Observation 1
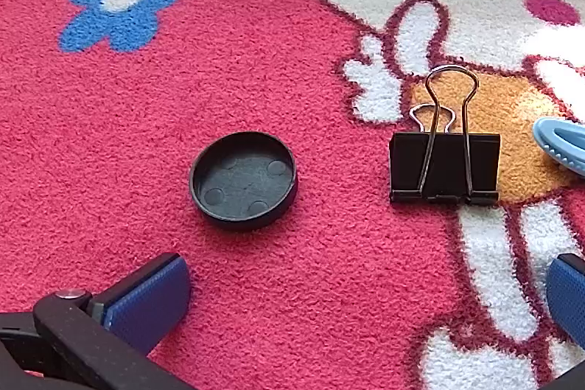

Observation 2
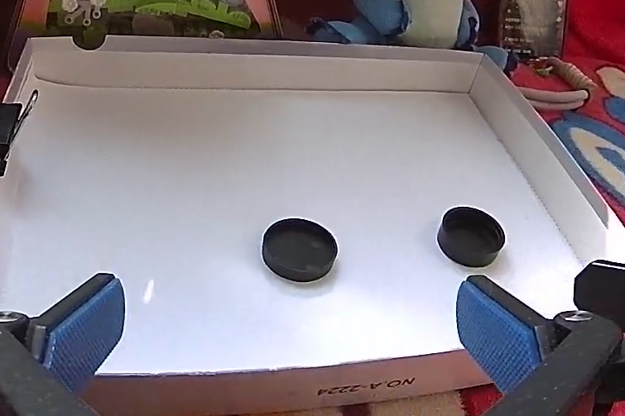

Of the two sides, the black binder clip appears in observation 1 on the right.
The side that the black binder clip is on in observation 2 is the left.
